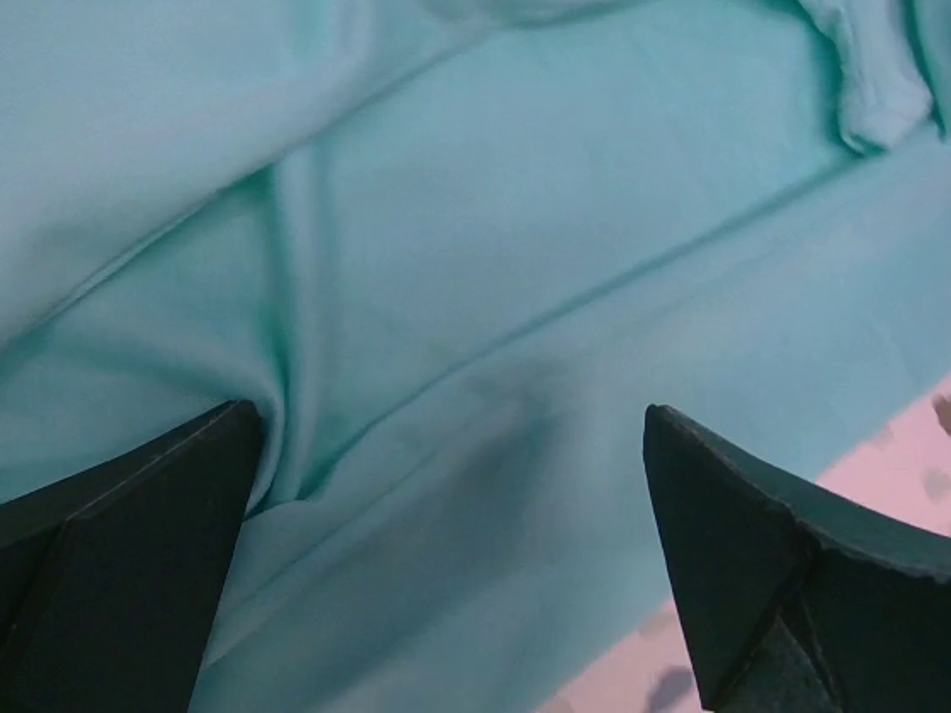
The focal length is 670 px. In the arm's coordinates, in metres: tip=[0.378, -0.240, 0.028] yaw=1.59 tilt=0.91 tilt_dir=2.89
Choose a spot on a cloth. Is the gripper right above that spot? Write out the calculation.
Cloth: at (453, 181)
Spot straight below the gripper: (436, 413)
Error right in the picture ≈ 0.004 m
Error up in the picture ≈ 0.056 m
Picture right, in the arm's axes = (cos(yaw), sin(yaw)) = (cos(1.59), sin(1.59)) = (-0.019, 1.000)
Picture up, in the arm's axes = (-sin(yaw), cos(yaw)) = (-1.000, -0.019)
Move = error right × picture right + error up × picture up = 0.004 × (-0.019, 1.000) + 0.056 × (-1.000, -0.019) = (-0.056, 0.003) m
New position = tip + move = (0.378, -0.240) + (-0.056, 0.003) = (0.322, -0.237) m
Length of the move = √((-0.056)² + 0.003²) = 0.056 m
Lined up (within 0.02 m)? 0.056 ≥ 0.02, so no
